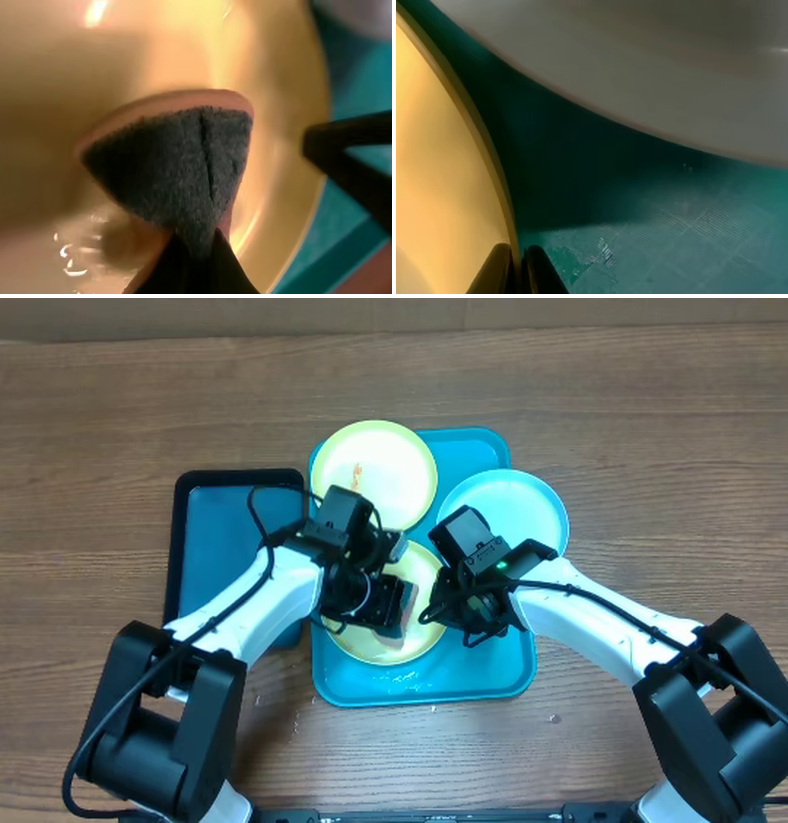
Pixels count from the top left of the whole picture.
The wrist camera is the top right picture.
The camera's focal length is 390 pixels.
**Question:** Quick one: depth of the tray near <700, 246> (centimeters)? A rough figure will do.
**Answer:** Around 11 centimeters

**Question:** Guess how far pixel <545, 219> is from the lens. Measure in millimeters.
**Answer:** Around 108 millimeters

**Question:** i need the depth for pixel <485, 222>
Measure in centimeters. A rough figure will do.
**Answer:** Around 11 centimeters

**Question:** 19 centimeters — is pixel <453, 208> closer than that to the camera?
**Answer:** Yep

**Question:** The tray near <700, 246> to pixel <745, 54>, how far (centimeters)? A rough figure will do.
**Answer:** Around 5 centimeters

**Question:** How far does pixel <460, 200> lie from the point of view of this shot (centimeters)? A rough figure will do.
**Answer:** Around 10 centimeters

